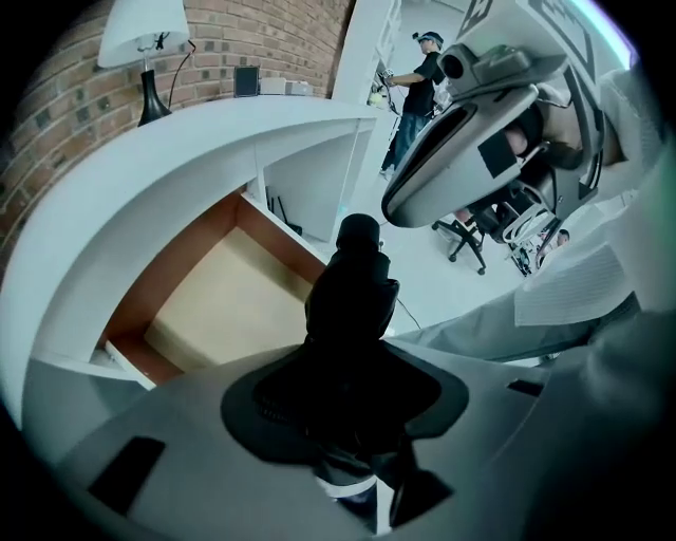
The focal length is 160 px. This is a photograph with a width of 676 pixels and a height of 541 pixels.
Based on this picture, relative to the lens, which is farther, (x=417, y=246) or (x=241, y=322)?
(x=417, y=246)

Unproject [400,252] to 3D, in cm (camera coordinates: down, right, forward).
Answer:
(-12.8, 50.6, 124.9)

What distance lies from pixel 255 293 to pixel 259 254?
0.080m

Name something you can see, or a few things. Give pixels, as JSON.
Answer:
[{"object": "folded umbrella", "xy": [348, 300]}]

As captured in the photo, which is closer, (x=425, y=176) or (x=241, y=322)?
(x=425, y=176)

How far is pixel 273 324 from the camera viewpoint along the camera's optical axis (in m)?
0.281

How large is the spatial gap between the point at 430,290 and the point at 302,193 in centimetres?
113.5

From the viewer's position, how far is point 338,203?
0.803 metres

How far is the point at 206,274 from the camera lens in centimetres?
23.1

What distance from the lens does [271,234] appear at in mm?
271

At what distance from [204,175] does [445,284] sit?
4.960ft

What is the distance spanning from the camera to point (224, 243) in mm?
264

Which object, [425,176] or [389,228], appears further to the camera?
[389,228]

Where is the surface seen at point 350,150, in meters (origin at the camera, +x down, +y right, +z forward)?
(-0.506, 0.049, 0.597)

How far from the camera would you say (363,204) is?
1449 millimetres

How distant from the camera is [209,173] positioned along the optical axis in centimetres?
13.0

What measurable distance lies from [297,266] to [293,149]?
0.736ft

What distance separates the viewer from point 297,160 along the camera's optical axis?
0.688 metres
